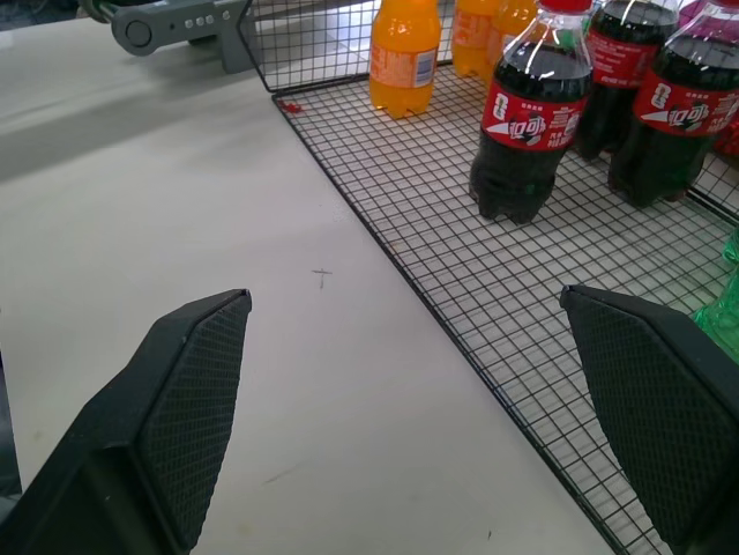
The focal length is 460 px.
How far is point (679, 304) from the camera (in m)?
0.29
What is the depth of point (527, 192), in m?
0.32
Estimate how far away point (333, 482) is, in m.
0.21
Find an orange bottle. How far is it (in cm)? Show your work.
Position in the image: (407, 29)
Endpoints: (372, 57), (435, 60)
Apparent size = √((435 − 372)² + (60 − 57)²) = 63 px
Actual size ≈ 5.6 cm
Distance = focal length × actual size / apparent size = 460 × 5.6 / 63 = 40.9 cm
